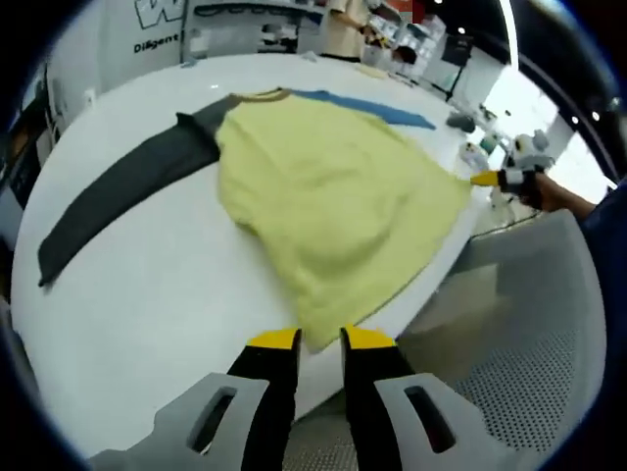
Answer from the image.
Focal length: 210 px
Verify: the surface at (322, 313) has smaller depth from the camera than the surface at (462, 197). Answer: yes
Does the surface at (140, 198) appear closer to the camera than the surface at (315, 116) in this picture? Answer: yes
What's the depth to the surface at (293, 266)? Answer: 164 mm
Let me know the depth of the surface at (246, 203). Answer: 187 mm
